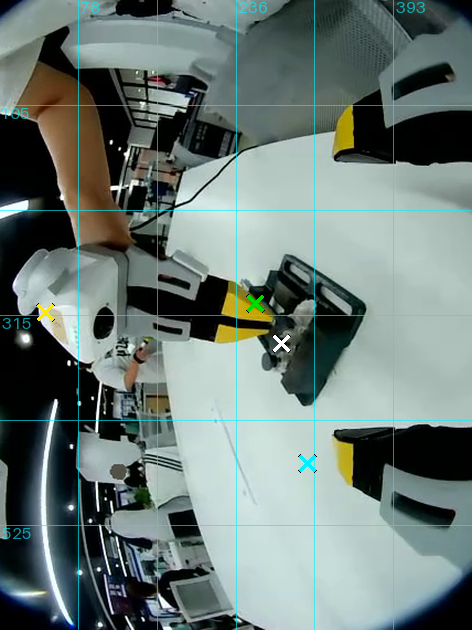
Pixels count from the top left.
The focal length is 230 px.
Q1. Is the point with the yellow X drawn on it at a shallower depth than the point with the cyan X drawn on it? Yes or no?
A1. yes

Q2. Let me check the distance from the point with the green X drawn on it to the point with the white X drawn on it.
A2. approximately 5.2 centimeters

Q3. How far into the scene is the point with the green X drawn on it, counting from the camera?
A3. approximately 19.2 centimeters

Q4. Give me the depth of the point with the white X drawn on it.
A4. approximately 21.8 centimeters

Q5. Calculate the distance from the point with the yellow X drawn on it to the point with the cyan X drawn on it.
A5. approximately 30.9 centimeters

